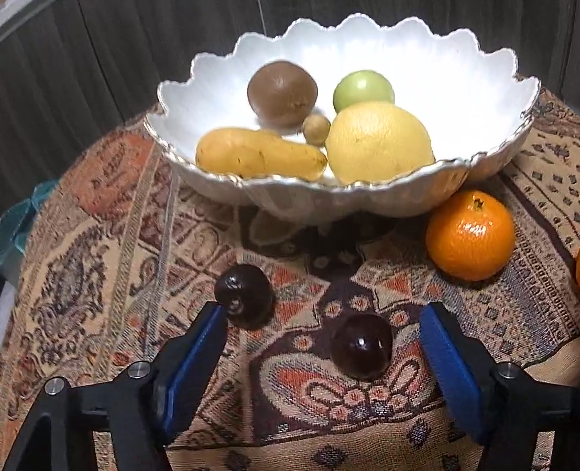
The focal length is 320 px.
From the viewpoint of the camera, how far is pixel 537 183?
176 millimetres

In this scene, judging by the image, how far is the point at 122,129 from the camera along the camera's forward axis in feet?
1.149

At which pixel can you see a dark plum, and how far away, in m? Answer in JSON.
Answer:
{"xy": [362, 346], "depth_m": 0.117}

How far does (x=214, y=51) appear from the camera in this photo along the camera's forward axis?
0.616 metres

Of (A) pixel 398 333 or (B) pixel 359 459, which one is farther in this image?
(A) pixel 398 333

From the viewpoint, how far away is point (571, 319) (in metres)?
0.112

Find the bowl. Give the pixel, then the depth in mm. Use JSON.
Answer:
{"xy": [462, 75], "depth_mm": 225}

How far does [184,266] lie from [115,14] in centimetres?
67.5

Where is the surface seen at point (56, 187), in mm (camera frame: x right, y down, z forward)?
(-269, -50, 294)

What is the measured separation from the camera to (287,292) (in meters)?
0.166

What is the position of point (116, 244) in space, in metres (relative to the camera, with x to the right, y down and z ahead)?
(-0.127, 0.008, 0.210)

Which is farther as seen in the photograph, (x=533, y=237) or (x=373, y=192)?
(x=533, y=237)

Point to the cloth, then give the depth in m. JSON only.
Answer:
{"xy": [128, 232], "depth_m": 0.216}

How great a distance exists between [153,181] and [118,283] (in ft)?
0.336

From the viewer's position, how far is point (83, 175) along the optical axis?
0.294 meters

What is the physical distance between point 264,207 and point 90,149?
1.045ft

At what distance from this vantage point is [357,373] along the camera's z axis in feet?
0.394

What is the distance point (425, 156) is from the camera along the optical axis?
163 millimetres

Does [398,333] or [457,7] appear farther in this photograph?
[457,7]

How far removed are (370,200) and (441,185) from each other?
31 mm
